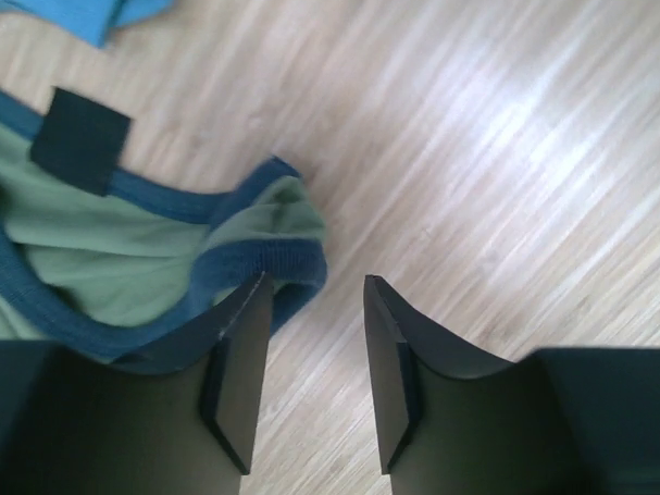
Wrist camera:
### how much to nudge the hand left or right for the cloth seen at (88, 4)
Left 3.6 inches

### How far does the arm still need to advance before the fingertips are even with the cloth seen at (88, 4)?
3.8 inches

